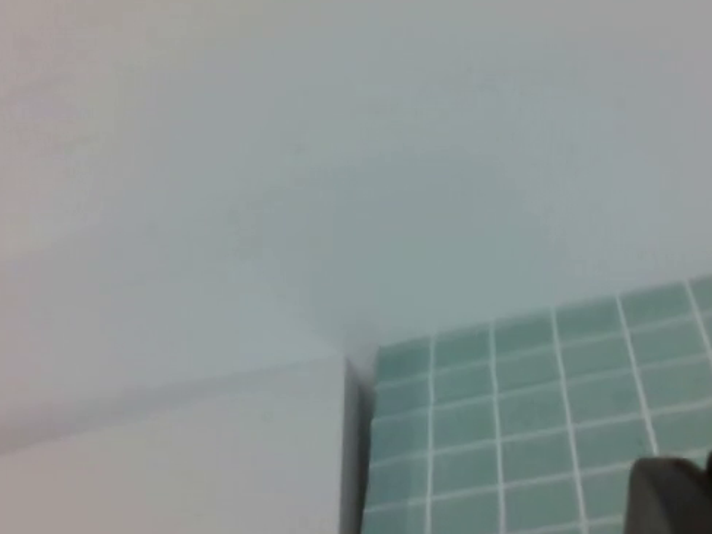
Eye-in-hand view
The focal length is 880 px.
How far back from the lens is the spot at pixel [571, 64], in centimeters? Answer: About 50.6 cm from the camera.
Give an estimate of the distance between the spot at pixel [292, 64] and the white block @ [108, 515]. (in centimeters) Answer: Roughly 34.7 cm.
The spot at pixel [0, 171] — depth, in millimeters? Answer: 597 mm.
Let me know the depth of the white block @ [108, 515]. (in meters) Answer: About 0.637 m from the camera.
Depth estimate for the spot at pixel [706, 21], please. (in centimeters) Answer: Close to 48.3 cm.
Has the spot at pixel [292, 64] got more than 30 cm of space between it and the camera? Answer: yes
